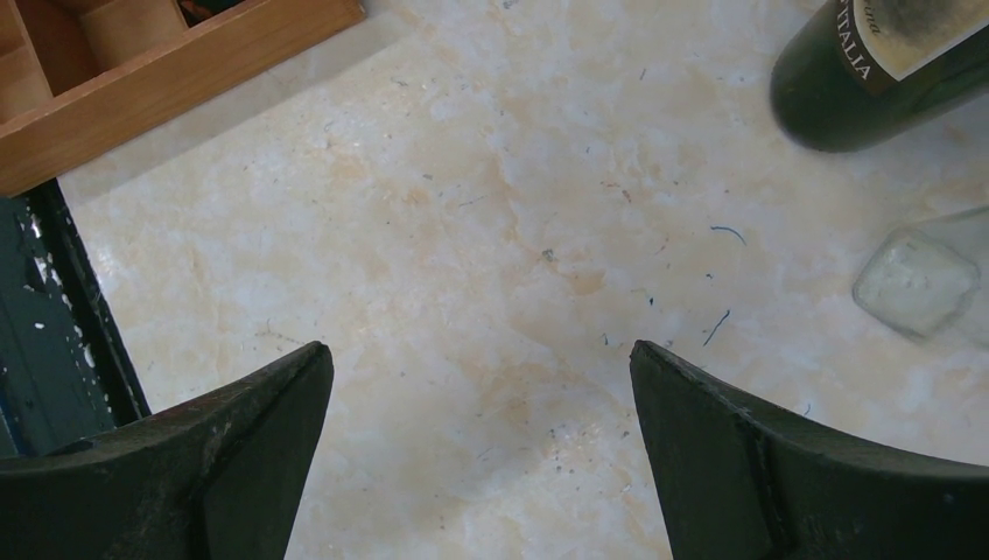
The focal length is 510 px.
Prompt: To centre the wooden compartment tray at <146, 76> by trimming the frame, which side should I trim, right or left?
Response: right

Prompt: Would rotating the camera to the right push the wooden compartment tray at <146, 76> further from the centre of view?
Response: yes

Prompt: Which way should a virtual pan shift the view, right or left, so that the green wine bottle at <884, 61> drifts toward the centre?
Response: right

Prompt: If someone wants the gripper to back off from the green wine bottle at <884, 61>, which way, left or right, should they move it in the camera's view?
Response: left

